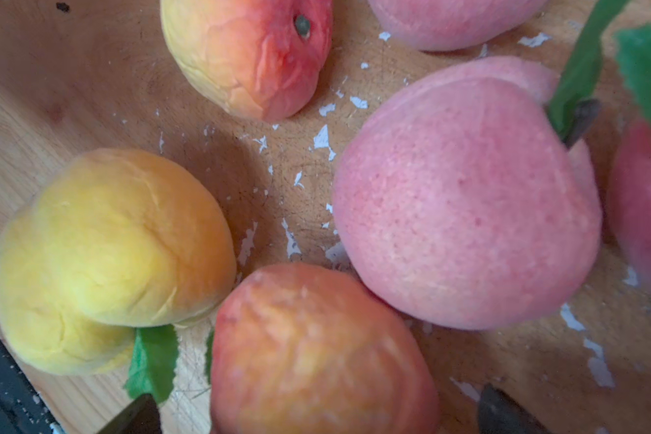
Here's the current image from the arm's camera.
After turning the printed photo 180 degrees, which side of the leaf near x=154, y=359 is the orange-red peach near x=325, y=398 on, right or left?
left
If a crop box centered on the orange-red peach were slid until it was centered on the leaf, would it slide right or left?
left
